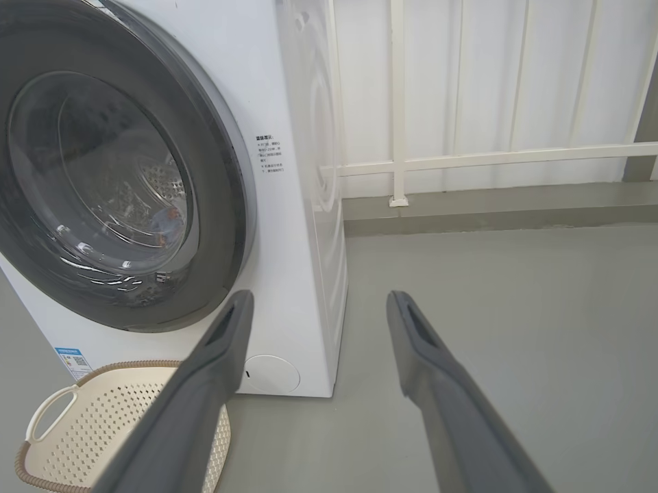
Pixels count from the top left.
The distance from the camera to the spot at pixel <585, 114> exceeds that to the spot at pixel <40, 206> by 62.6 centimetres.
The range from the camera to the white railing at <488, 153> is 117.8 centimetres.
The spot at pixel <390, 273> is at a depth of 100.2 centimetres.
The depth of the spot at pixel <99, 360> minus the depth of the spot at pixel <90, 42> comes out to 30.2 centimetres.
